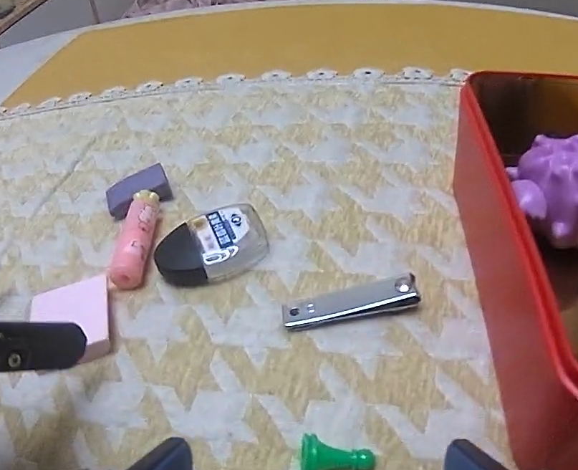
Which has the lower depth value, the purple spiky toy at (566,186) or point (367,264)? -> purple spiky toy at (566,186)
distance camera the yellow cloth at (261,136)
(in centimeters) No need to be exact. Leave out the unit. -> 34
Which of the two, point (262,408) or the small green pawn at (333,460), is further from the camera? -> point (262,408)
